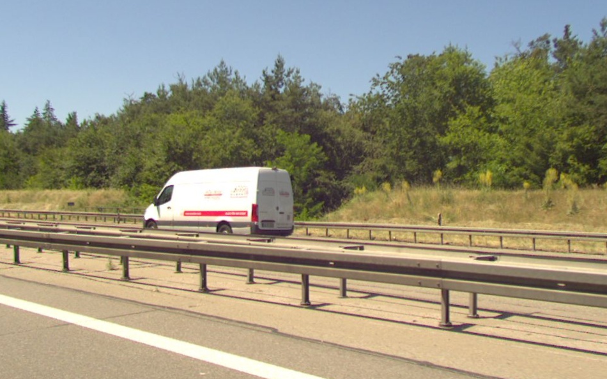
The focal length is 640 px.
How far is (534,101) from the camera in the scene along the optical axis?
43149 millimetres

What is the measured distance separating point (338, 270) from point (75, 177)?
6672 centimetres

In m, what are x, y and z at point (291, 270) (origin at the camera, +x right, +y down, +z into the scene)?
(-0.15, 0.97, 7.92)

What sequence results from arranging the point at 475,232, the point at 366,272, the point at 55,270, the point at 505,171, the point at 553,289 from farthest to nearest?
the point at 505,171 → the point at 475,232 → the point at 55,270 → the point at 366,272 → the point at 553,289

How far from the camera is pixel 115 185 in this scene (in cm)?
6497

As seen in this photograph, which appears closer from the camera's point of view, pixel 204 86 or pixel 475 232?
pixel 475 232

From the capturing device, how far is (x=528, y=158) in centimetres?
4224

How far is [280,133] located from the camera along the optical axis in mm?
62421

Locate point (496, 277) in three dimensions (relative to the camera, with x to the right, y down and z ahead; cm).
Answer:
(187, 82, 626)

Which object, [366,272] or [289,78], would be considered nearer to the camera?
[366,272]

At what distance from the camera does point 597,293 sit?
18.8 ft

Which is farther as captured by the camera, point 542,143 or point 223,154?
point 223,154

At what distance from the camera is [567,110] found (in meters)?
42.6

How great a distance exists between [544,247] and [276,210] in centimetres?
1223

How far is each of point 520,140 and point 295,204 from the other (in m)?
30.8

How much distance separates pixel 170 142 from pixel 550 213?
36050mm

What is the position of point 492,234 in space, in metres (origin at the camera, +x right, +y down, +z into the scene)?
(7.59, 1.75, 25.91)

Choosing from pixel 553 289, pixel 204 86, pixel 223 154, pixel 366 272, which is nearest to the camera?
pixel 553 289

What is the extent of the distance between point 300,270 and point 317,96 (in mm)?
61698

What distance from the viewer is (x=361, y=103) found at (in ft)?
168

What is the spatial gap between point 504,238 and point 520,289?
2041 centimetres

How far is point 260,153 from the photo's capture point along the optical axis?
197 feet

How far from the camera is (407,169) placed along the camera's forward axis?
162 feet
